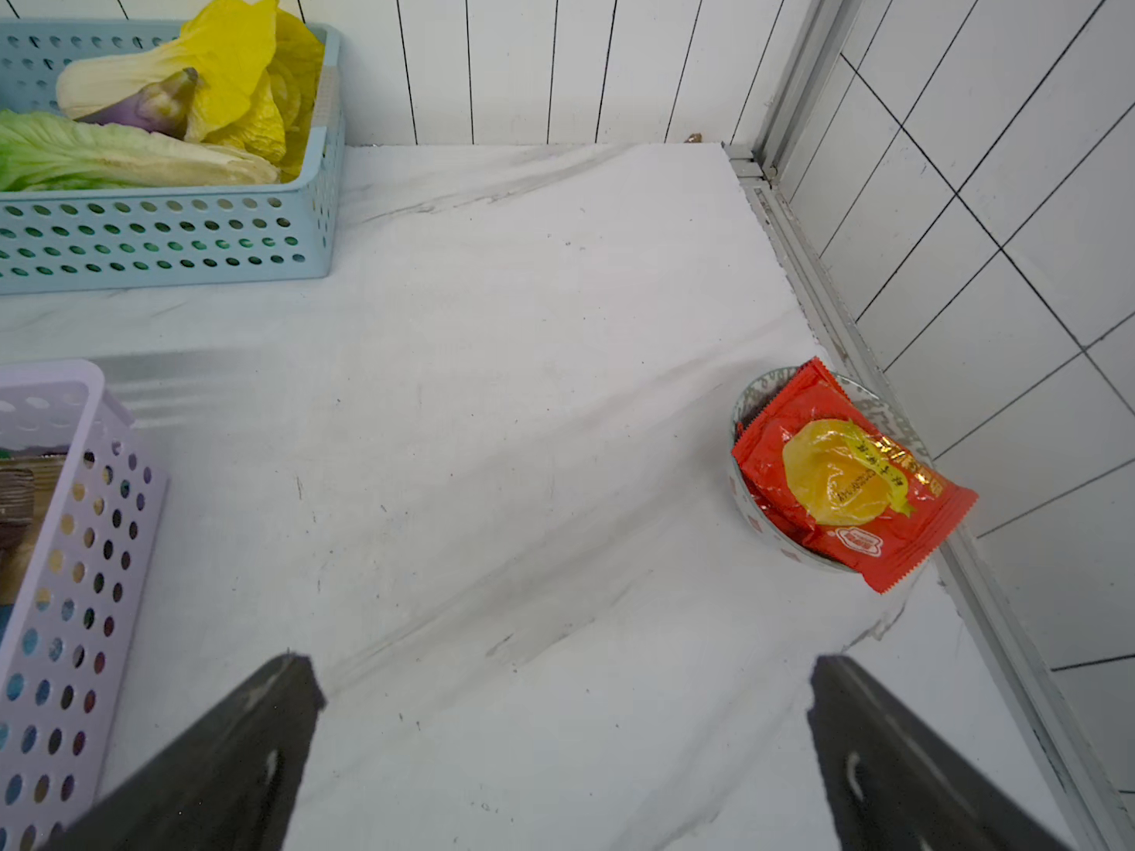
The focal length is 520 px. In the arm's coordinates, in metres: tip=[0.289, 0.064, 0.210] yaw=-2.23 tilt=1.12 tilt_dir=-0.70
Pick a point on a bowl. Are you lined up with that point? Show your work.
Bowl: at (767, 524)
Spot straight below the gripper: (532, 762)
Gap right in the image ≈ 0.117 m
Gap up in the image ≈ 0.096 m
Image right, in the arm's axes = (cos(yaw), sin(yaw)) = (cos(-2.23), sin(-2.23)) = (-0.612, -0.790)
Image up, in the arm's axes = (-sin(yaw), cos(yaw)) = (0.790, -0.612)
Move = gap right · image right + gap up · image up = 0.117 · (-0.612, -0.790) + 0.096 · (0.790, -0.612) = (0.004, -0.151) m
Target = tip + move = (0.289, 0.064) + (0.004, -0.151) = (0.293, -0.087) m
Distance to move = √(0.004² + (-0.151)²) = 0.151 m
Lined up (within 0.02 m)? 0.151 ≥ 0.02, so no
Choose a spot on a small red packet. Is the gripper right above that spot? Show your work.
Small red packet: at (844, 477)
Spot straight below the gripper: (532, 762)
Gap right in the image ≈ 0.164 m
Gap up in the image ≈ 0.121 m
Image right, in the arm's axes = (cos(yaw), sin(yaw)) = (cos(-2.23), sin(-2.23)) = (-0.612, -0.790)
Image up, in the arm's axes = (-sin(yaw), cos(yaw)) = (0.790, -0.612)
Move = gap right · image right + gap up · image up = 0.164 · (-0.612, -0.790) + 0.121 · (0.790, -0.612) = (-0.005, -0.204) m
Target = tip + move = (0.289, 0.064) + (-0.005, -0.204) = (0.284, -0.140) m
Distance to move = √((-0.005)² + (-0.204)²) = 0.204 m
Lined up (within 0.02 m)? 0.204 ≥ 0.02, so no
